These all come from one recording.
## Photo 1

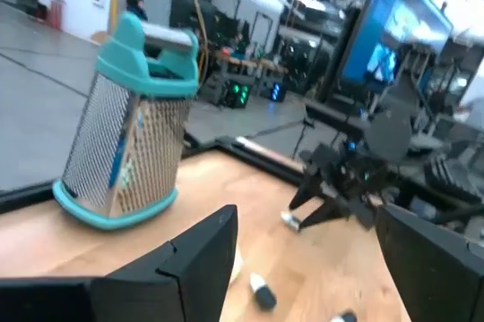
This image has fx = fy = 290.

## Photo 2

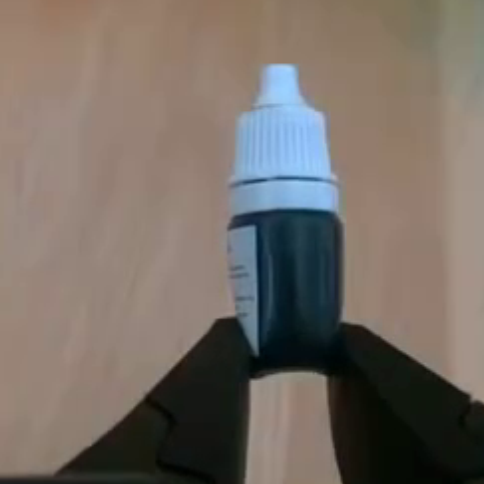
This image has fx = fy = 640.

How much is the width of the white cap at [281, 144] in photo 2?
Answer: Around 15 mm across.
